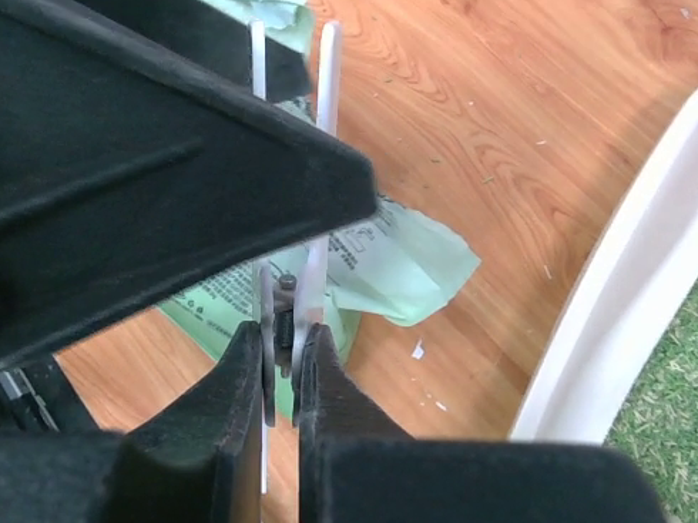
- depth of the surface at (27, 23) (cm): 7.5
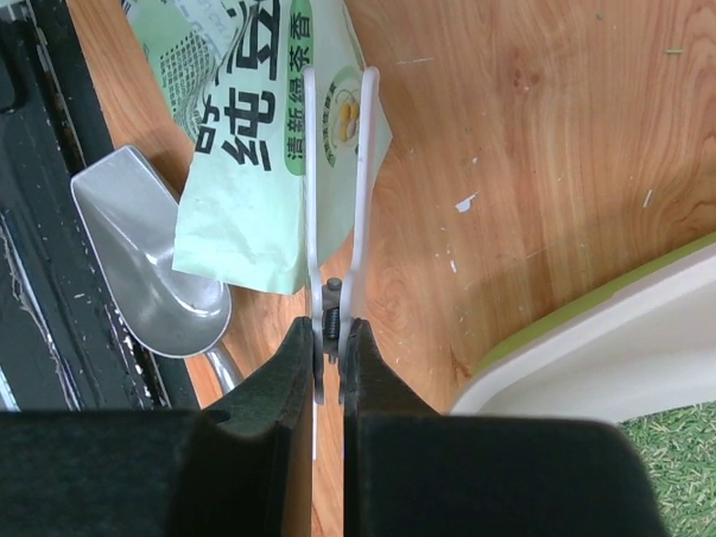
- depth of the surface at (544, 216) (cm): 29.8
